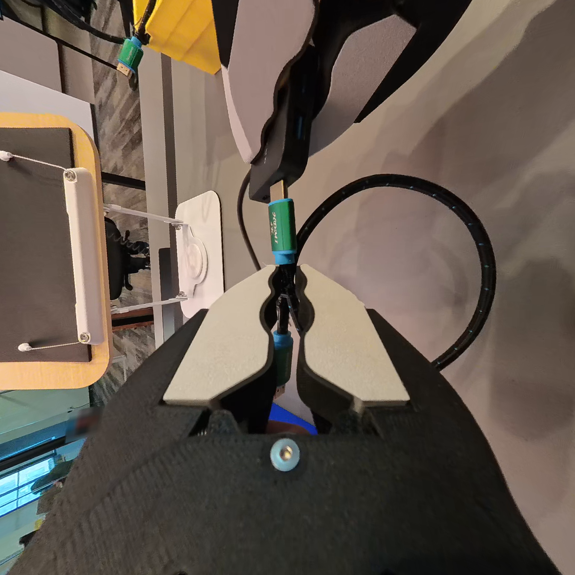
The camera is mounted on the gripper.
(1) How far back from the lens is the black switch located at 273,168?
Solution: Approx. 11.6 cm.
(2) How far back from the lens is the surface at 261,120?
Solution: Approx. 12.0 cm.
(3) How far back from the lens is the surface at 1,533?
Solution: Approx. 385.4 cm.
(4) How far back from the lens is the surface at 123,331?
Solution: Approx. 363.1 cm.
